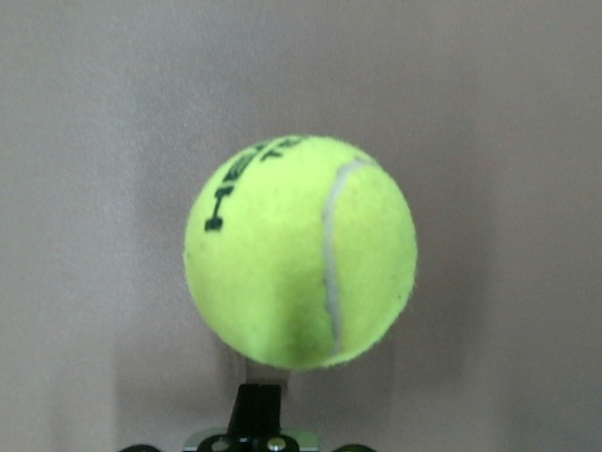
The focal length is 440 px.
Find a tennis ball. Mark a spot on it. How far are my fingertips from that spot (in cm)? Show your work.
Where the fingertips would meet: at (258, 409), depth ≈ 16.4 cm
Tennis ball: at (301, 243), depth ≈ 10.1 cm
Ahead = object depth - fingertip depth = 10.1 - 16.4 = -6.3 cm
Right of the fingertips ≈ 1.4 cm
Down from the fingertips ≈ -6.2 cm
Total distance = √(ahead² + right² + down²) = √((-6.3)² + 1.4² + (-6.2)²) = 8.9 cm
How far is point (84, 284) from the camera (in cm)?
15.4
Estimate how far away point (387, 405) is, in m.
0.165
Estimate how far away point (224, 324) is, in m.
0.113
